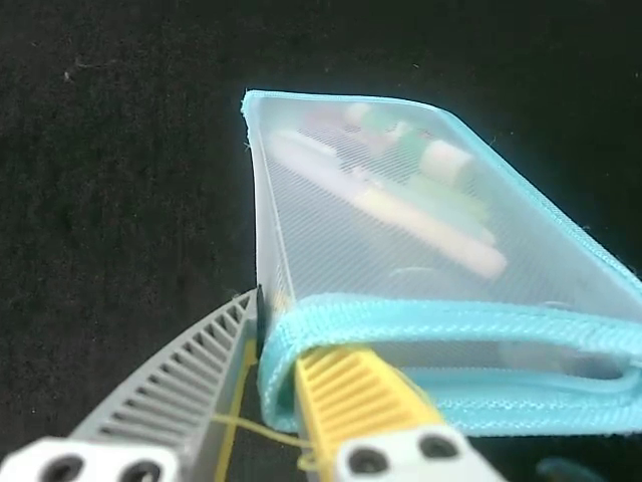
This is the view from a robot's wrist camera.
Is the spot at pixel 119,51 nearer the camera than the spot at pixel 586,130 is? Nope
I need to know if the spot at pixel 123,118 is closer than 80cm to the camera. Yep
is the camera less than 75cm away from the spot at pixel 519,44 Yep
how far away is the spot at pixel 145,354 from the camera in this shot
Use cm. Roughly 29.9cm
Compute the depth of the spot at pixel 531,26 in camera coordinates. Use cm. Roughly 33.8cm
